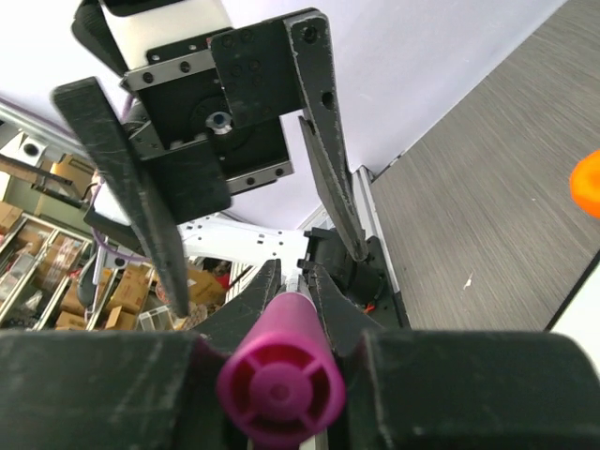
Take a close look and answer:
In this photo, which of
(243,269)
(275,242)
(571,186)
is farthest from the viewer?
(243,269)

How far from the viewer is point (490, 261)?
44.8 centimetres

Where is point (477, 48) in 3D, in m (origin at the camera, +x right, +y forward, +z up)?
(0.311, 0.641, 0.311)

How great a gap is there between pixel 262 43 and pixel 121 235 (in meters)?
0.387

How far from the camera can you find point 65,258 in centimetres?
364.0

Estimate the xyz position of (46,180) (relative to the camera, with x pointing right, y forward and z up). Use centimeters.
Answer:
(-45.6, 65.0, 7.9)

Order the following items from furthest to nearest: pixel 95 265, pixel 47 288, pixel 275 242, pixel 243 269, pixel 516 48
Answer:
pixel 47 288
pixel 243 269
pixel 95 265
pixel 516 48
pixel 275 242

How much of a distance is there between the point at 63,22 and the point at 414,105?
62.2 centimetres

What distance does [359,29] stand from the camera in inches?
24.41

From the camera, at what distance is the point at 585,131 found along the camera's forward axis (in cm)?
42.2

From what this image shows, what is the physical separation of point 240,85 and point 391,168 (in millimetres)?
555

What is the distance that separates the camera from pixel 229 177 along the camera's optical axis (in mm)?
239

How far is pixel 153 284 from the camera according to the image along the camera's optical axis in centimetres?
381.6

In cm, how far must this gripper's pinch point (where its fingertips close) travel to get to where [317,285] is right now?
3.7

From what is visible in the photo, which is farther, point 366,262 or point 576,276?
point 366,262

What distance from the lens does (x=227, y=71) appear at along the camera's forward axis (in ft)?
0.631

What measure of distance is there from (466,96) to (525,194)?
25.2 cm

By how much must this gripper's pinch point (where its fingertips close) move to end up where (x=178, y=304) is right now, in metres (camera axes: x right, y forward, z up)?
(-0.056, 0.026, -0.020)

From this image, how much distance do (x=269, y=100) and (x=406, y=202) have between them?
1.534 ft

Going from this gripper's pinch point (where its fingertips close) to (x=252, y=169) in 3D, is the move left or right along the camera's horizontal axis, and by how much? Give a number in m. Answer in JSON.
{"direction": "left", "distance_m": 0.029}

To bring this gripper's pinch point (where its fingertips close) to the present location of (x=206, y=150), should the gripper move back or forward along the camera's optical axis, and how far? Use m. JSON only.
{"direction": "forward", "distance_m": 0.064}

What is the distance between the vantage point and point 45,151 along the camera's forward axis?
719 mm

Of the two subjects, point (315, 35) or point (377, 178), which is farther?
point (377, 178)

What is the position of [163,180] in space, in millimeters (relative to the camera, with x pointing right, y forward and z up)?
(-82, 218, 26)

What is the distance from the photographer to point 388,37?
0.629 metres

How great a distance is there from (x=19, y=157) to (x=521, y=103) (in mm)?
863

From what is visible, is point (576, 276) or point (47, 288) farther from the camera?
point (47, 288)
